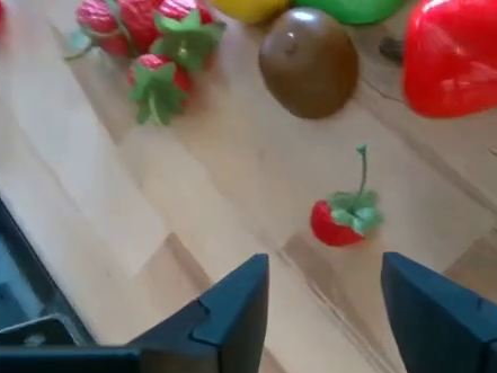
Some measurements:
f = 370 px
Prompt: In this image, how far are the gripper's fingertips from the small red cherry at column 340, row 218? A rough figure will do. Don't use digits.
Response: fifty-eight millimetres

